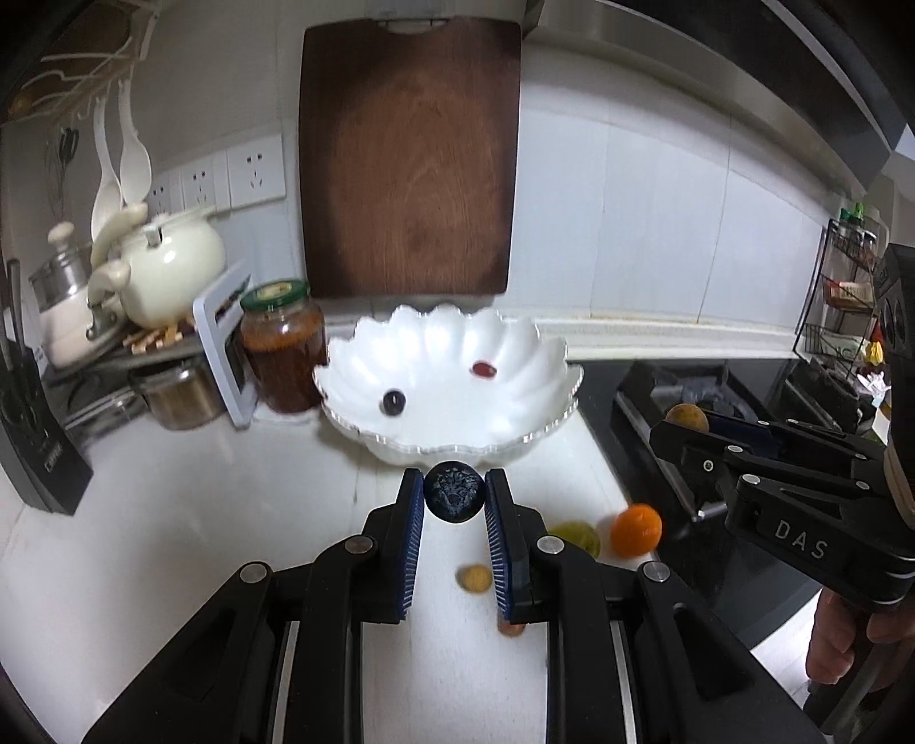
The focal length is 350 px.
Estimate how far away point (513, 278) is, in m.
0.49
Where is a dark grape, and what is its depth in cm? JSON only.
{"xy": [393, 401], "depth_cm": 37.9}
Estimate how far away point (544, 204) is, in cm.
42.4
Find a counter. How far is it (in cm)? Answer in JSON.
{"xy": [172, 515], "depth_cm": 26.0}
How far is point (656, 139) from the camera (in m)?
0.36
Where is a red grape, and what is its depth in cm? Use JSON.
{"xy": [484, 369], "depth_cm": 44.8}
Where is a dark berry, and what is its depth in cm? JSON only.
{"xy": [455, 493], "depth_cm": 11.5}
